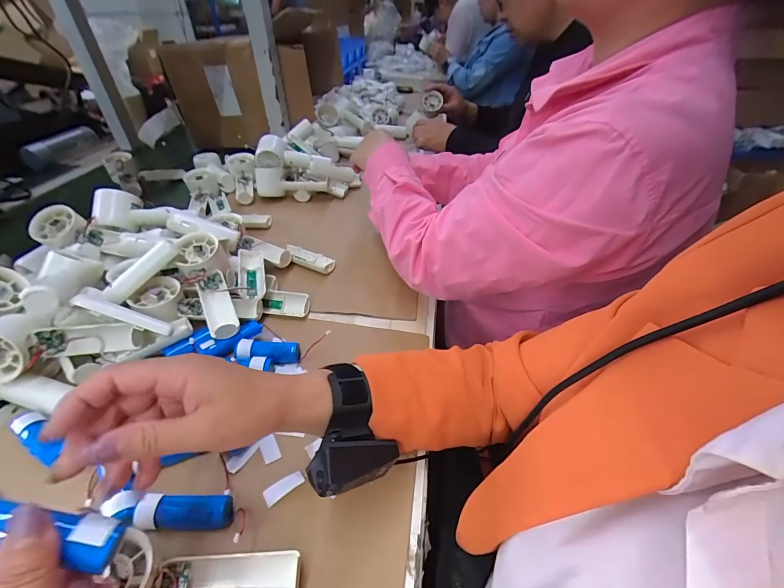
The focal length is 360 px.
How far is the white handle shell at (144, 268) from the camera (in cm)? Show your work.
Endpoints: (107, 300), (173, 243)
True span ≈ 10.4 cm
Span in pixels = √((173 - 107)² + (300 - 243)²) = 87 px
Distance from the camera = focal length · true span / span in pixels = 360 · 10.4 / 87 = 43.0 cm
